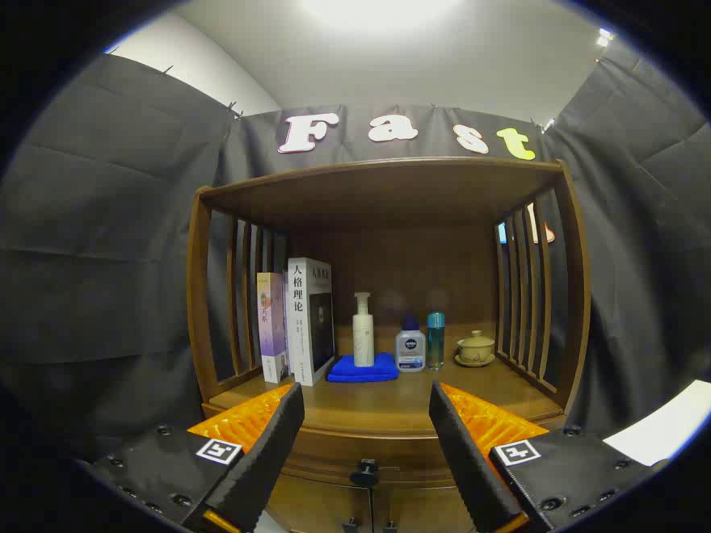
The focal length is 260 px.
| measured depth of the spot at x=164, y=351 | 66.9cm |
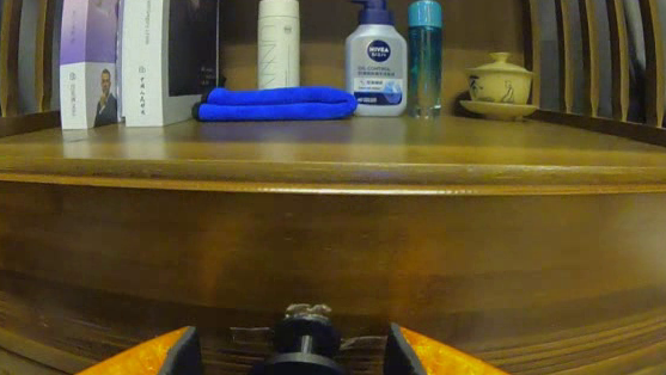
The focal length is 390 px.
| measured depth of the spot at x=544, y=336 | 15.7cm |
